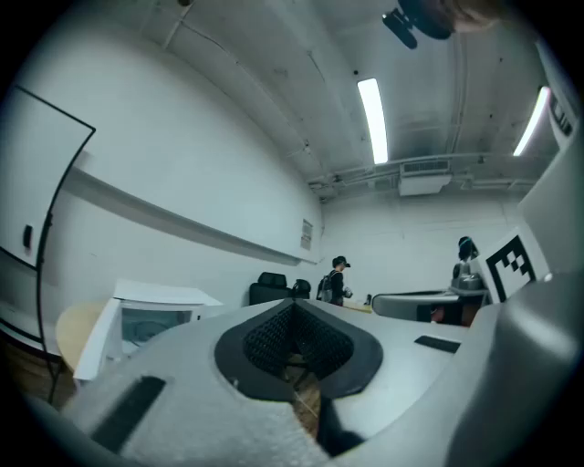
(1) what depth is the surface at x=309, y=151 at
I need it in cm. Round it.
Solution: 181 cm, roughly.
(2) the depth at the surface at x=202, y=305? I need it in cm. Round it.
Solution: The camera is 47 cm from the surface at x=202, y=305.
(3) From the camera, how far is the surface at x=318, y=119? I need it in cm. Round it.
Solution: The camera is 154 cm from the surface at x=318, y=119.
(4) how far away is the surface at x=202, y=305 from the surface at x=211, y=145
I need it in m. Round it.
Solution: It's about 1.32 m.
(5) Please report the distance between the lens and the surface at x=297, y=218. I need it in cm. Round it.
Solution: About 229 cm.
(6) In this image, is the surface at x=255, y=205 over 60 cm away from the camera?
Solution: Yep
